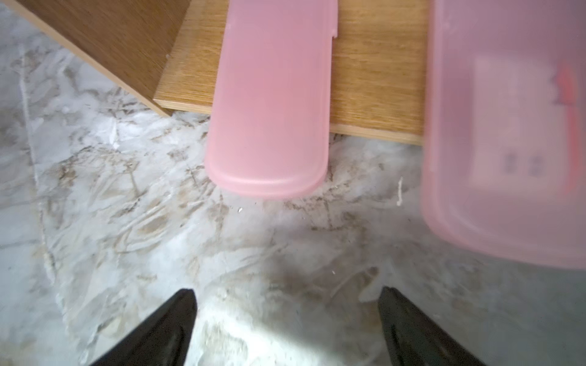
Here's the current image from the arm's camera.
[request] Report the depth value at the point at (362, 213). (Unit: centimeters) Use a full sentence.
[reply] From the lens, the point at (362, 213) is about 13.5 centimeters away.
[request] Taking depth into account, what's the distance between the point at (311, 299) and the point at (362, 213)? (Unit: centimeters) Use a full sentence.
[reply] Taking depth into account, the point at (311, 299) and the point at (362, 213) are 6.0 centimeters apart.
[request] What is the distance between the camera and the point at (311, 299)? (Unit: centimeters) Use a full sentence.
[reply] Relative to the camera, the point at (311, 299) sits at a depth of 13.0 centimeters.
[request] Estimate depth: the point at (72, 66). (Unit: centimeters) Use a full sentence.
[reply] The z-distance from the camera to the point at (72, 66) is 23.4 centimeters.
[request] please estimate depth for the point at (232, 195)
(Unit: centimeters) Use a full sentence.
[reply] In camera coordinates, the point at (232, 195) has a depth of 15.7 centimeters.
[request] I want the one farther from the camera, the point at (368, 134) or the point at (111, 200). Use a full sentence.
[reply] Depth comparison of the point at (368, 134) and the point at (111, 200): the farther is the point at (111, 200).
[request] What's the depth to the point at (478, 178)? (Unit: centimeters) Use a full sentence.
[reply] The camera is separated from the point at (478, 178) by 9.3 centimeters.
